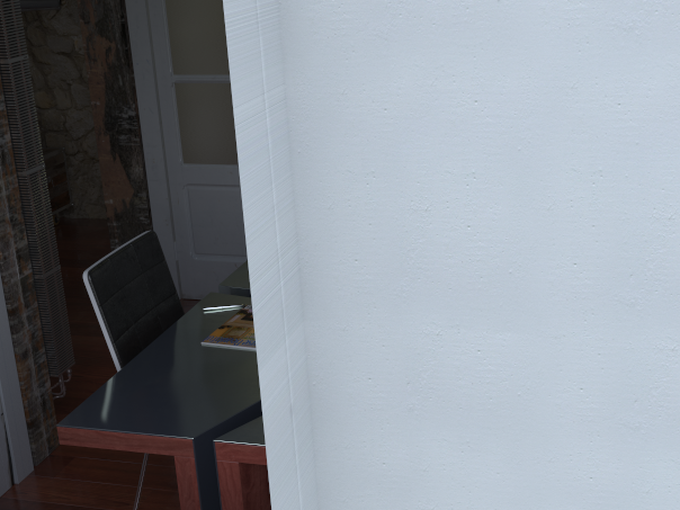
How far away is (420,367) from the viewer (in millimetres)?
1752

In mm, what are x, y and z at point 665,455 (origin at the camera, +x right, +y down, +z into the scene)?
(549, 338, 1663)

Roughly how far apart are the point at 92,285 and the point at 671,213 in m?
2.04

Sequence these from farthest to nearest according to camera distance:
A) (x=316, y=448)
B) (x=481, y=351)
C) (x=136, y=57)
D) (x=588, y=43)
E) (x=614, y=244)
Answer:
1. (x=136, y=57)
2. (x=316, y=448)
3. (x=481, y=351)
4. (x=614, y=244)
5. (x=588, y=43)

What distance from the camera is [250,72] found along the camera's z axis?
1516mm

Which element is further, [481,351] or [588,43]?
[481,351]

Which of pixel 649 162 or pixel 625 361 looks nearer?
pixel 649 162

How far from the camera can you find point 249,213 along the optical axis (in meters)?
1.54

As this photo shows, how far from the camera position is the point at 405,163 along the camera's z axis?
1.63 meters

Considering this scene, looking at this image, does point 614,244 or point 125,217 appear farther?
point 125,217

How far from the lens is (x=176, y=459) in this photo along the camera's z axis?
2.67 metres

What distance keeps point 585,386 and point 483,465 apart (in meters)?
0.25

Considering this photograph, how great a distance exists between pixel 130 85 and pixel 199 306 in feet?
6.39

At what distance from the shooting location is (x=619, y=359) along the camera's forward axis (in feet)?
5.35

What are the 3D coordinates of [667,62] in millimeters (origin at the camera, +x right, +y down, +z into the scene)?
(489, -287, 1445)

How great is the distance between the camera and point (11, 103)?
354 cm

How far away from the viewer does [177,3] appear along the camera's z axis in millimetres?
4798

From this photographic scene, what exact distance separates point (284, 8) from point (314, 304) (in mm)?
516

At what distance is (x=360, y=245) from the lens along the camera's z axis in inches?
67.2

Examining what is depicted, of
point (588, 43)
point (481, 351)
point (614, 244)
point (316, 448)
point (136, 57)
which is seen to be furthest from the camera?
point (136, 57)

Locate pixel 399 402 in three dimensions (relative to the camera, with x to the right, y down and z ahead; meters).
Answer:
(0.11, 0.26, 1.79)

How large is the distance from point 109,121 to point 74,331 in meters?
1.06

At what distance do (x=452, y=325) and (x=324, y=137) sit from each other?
1.27 feet
